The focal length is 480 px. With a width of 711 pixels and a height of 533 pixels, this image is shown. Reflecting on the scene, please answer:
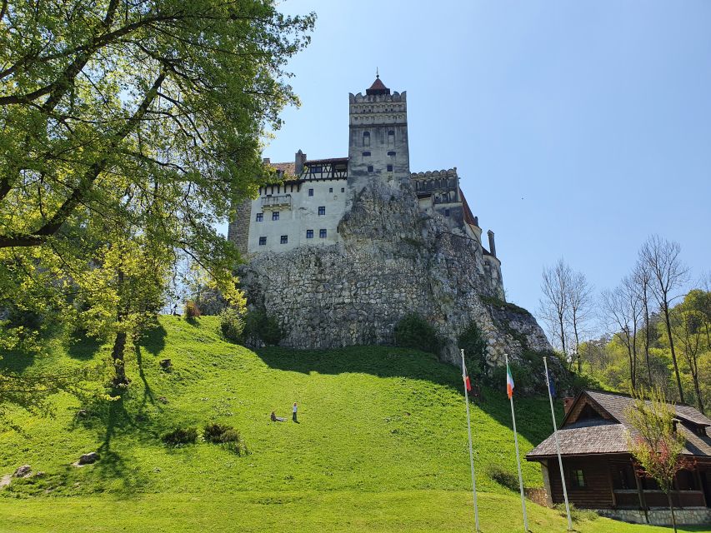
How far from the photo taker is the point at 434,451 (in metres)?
29.5

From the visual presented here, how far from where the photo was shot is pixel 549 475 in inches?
1065

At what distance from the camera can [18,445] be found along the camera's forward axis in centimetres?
2555

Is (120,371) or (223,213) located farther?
(120,371)

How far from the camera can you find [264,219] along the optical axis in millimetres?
60406

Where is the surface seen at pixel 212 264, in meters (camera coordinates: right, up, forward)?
(-3.74, 0.05, 12.62)

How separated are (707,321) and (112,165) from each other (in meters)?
51.3

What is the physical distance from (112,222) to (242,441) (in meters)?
18.9

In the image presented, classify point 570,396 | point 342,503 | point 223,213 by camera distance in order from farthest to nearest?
point 570,396
point 342,503
point 223,213

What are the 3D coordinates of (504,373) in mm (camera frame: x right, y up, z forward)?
(13786, -9897, 44438)

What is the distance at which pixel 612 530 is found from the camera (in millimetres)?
20953

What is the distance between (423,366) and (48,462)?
1187 inches

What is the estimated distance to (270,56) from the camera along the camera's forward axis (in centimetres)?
1244

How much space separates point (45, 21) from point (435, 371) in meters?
40.0

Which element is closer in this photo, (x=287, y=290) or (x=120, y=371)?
(x=120, y=371)

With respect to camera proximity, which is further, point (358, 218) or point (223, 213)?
point (358, 218)

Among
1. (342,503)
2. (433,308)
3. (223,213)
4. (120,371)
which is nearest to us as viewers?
(223,213)

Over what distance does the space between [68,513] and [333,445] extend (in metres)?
13.8

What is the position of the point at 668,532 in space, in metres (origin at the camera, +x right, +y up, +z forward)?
(13.87, -11.82, 21.34)

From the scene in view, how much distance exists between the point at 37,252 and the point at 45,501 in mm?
14048

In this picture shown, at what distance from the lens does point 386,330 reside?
5209 cm

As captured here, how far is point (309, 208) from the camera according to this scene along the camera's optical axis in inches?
2371

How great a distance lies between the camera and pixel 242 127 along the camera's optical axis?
504 inches
